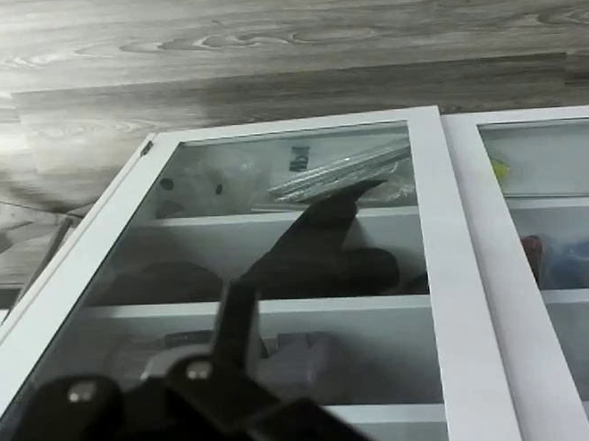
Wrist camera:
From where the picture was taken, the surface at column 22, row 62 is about 1.5 metres away.
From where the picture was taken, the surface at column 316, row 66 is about 1.4 metres away.
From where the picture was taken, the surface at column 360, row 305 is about 0.9 metres away.
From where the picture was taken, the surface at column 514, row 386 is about 0.6 metres away.
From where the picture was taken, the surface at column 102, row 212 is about 1.1 metres away.
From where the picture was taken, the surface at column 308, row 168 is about 1.4 metres away.
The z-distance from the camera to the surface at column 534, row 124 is 1.3 metres.
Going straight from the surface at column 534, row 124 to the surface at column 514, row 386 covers 0.8 metres.
